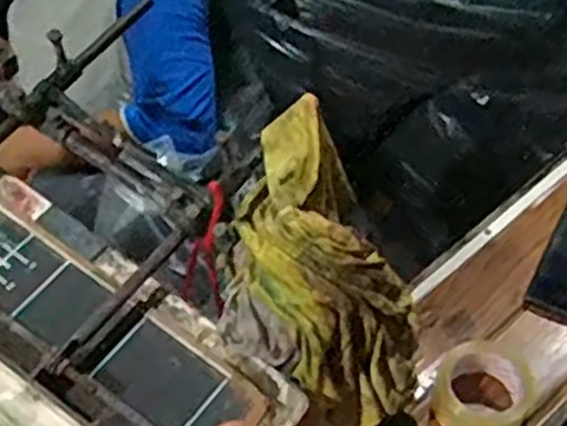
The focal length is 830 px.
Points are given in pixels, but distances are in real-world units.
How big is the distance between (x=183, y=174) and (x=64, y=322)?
0.52 meters

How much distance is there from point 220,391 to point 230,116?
0.61 m

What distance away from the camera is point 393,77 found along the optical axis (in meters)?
1.25

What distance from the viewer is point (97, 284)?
793 mm

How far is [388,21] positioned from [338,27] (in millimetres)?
78

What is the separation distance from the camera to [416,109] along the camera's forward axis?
4.252 feet

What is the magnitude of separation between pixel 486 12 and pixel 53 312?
68.2 cm

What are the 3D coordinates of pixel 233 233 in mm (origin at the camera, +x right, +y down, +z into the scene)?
(-47, 20, 789)

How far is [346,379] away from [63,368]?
10.01 inches

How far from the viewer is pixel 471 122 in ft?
4.17

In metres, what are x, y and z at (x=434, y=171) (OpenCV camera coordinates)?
(0.252, -0.068, 1.377)

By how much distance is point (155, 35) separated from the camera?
1211 millimetres

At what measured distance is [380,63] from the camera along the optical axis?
1.24 m

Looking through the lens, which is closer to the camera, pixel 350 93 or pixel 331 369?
pixel 331 369

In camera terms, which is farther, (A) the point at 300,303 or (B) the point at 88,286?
(B) the point at 88,286

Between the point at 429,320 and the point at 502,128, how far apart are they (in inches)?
16.13

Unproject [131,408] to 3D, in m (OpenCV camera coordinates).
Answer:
(-0.133, 0.172, 0.719)

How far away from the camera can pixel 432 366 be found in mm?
931

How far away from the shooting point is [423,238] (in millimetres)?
1483

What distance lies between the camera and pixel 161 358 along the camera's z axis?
0.75 metres

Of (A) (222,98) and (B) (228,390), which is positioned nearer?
(B) (228,390)

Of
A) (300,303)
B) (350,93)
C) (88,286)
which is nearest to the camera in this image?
(300,303)

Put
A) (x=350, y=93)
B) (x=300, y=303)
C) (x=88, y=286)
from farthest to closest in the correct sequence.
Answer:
(x=350, y=93) > (x=88, y=286) > (x=300, y=303)
